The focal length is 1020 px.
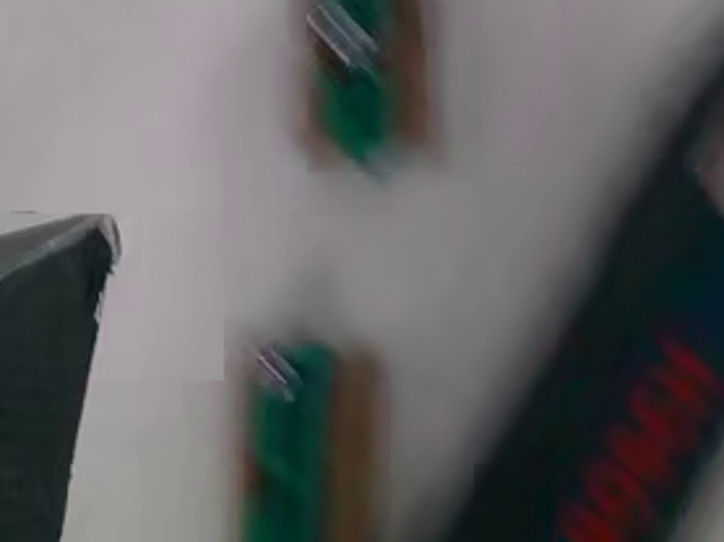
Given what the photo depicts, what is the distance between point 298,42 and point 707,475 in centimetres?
10.3

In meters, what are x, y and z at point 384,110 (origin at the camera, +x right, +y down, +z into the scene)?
(0.004, -0.029, 0.183)

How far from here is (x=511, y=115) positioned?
0.599 feet

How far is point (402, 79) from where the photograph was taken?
18.4cm

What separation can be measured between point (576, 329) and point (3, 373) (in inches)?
4.20

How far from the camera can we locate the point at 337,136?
184mm

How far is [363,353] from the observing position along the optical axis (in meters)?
0.182

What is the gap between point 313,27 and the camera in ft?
0.611

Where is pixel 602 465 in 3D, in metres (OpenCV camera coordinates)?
(0.036, 0.029, 0.156)

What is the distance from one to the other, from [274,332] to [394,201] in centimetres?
3.2

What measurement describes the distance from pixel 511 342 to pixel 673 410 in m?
0.032

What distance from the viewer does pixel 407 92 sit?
0.606ft

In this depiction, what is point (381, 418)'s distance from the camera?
182 mm

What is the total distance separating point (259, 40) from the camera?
18.9 cm

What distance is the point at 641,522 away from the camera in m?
0.154

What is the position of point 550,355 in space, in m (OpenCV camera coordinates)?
(0.031, 0.013, 0.167)
